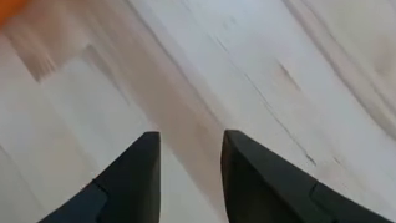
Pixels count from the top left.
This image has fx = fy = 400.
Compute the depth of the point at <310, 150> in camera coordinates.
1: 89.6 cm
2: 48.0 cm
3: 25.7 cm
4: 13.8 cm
3: 25.7 cm
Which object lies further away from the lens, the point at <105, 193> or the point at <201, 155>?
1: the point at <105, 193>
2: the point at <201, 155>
2: the point at <201, 155>
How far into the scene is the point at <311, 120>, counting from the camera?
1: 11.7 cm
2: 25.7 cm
2: 25.7 cm
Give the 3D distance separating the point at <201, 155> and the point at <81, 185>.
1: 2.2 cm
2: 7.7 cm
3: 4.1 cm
2: 7.7 cm
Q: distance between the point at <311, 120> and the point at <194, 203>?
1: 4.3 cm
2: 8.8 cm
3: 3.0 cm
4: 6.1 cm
2: 8.8 cm
